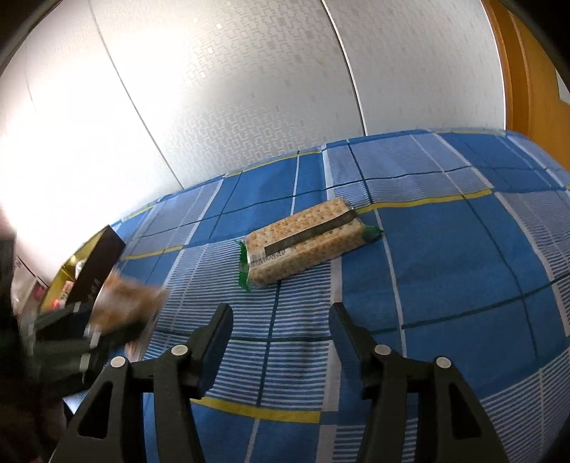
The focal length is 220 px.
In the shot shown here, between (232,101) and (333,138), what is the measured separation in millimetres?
186

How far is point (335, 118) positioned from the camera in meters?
0.312

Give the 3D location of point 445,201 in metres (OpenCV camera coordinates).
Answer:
(0.143, -0.041, 0.147)

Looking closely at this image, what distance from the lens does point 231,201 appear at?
277 millimetres

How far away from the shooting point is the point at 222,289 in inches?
6.75

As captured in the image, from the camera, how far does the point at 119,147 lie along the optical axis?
1.192 ft

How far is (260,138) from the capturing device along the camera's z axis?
0.352 metres

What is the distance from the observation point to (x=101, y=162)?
1.267ft

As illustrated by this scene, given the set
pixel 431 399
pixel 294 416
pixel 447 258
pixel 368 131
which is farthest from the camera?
pixel 368 131

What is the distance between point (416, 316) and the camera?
0.331 ft

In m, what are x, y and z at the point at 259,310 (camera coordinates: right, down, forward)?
(-0.015, 0.042, 0.145)

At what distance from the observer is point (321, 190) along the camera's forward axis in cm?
22.2

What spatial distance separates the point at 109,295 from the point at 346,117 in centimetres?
40.1

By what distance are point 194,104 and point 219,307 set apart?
1.222ft

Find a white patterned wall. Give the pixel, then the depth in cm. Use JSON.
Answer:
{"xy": [249, 89], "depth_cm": 28.7}

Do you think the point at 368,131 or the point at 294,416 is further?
the point at 368,131

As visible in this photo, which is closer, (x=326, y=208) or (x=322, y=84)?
(x=326, y=208)

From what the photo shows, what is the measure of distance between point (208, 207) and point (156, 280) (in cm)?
12.6
